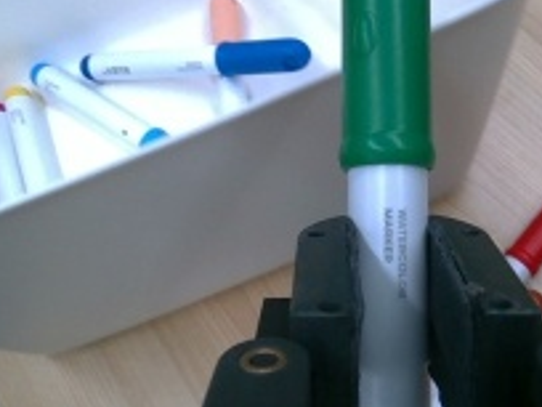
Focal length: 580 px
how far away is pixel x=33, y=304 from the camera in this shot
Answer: It's 0.208m away.
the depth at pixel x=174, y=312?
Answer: About 0.281m.
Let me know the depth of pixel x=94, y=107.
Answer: It's roughly 0.315m from the lens.
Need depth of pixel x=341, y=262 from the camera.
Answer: Close to 0.084m.
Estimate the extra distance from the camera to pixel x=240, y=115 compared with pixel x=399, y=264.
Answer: About 0.052m.
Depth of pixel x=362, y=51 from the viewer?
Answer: Looks like 0.096m.
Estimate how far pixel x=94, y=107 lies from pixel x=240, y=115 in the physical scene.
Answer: ~0.193m
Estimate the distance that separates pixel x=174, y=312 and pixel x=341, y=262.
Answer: Close to 0.209m.
